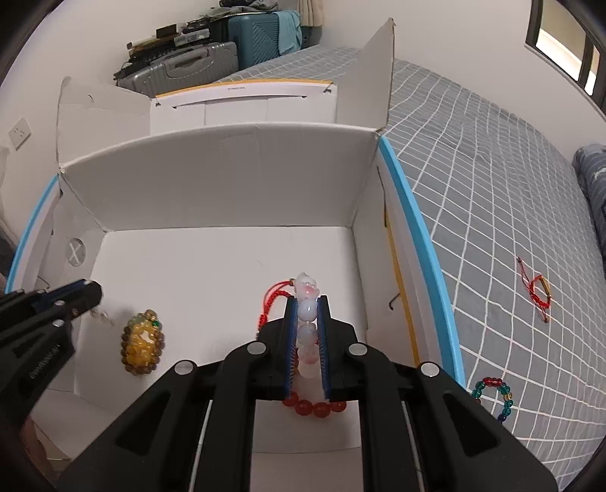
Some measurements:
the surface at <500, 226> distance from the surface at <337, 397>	397 mm
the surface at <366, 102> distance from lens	195 mm
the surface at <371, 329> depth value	183 mm
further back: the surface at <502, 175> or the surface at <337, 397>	The surface at <502, 175>
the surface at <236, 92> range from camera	319 mm
